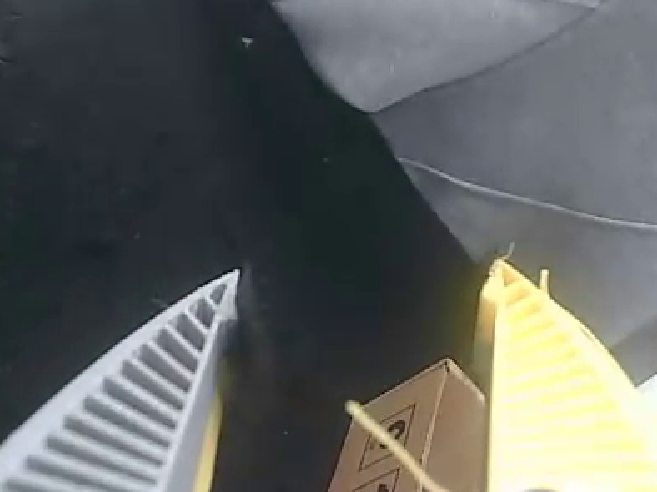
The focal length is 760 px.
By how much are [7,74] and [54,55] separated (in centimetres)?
2.6

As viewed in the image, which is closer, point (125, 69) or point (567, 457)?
point (567, 457)

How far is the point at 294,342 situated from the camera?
0.315m

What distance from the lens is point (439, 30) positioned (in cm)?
39.7

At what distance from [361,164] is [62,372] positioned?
9.59 inches

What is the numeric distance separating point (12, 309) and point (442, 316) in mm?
247

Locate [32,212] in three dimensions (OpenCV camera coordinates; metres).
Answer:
(-0.096, -0.011, 0.248)

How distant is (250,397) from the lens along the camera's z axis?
0.924ft

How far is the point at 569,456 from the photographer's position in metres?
0.094

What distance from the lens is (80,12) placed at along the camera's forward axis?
0.315 metres

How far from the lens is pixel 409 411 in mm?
300

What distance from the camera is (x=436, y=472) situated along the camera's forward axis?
0.270 meters

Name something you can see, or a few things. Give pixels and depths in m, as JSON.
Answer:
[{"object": "grey cloth", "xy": [539, 35], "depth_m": 0.382}]

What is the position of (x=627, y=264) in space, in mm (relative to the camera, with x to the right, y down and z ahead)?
(173, 10, 440)

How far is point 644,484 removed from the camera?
0.087 meters

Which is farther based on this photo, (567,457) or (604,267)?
(604,267)

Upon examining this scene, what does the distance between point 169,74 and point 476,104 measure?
0.181 meters

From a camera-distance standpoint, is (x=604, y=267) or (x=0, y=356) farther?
(x=604, y=267)
